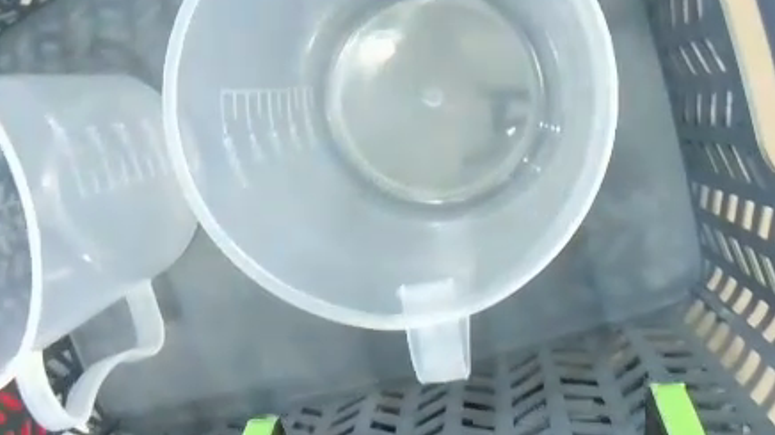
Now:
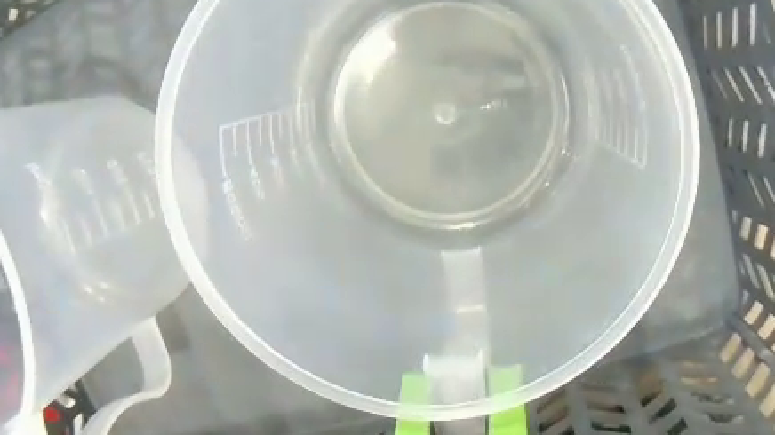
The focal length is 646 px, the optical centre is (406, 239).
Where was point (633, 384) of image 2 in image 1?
[602, 345]
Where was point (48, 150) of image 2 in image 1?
[63, 107]
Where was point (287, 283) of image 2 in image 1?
[275, 217]
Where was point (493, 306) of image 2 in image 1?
[462, 250]
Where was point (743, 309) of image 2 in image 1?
[706, 277]
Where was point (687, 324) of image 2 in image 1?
[653, 293]
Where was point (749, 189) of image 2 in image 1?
[705, 158]
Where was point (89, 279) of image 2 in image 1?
[94, 226]
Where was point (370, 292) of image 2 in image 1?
[351, 237]
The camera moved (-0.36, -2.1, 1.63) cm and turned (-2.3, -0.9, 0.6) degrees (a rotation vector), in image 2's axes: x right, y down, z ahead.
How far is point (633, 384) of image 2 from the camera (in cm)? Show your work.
Match in image 1: (602, 345)
Lens distortion: too large to triangulate
Estimated depth ≈ 21.3 cm
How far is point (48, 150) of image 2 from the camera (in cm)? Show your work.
Match in image 1: (63, 107)
Lens distortion: too large to triangulate
Estimated depth ≈ 15.7 cm
